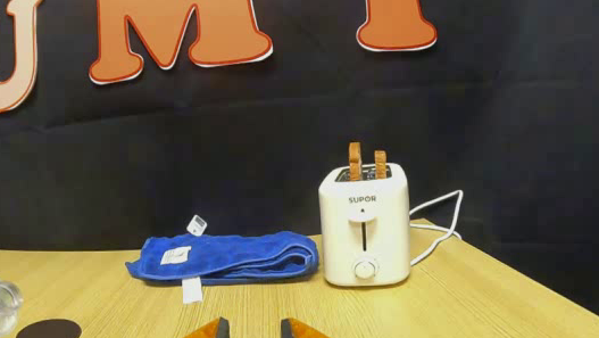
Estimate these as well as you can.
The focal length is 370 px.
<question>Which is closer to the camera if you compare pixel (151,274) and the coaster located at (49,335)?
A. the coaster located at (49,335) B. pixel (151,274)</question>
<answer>A</answer>
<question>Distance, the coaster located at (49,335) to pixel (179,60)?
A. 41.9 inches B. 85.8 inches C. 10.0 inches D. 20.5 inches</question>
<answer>D</answer>
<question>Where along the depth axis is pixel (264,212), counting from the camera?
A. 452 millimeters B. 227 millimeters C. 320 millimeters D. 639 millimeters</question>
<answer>D</answer>
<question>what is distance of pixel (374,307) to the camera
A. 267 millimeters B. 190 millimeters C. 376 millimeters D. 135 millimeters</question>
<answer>C</answer>
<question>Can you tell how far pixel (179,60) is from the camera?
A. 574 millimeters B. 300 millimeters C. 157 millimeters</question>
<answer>A</answer>
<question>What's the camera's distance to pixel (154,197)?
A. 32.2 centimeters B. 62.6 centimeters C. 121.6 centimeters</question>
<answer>B</answer>
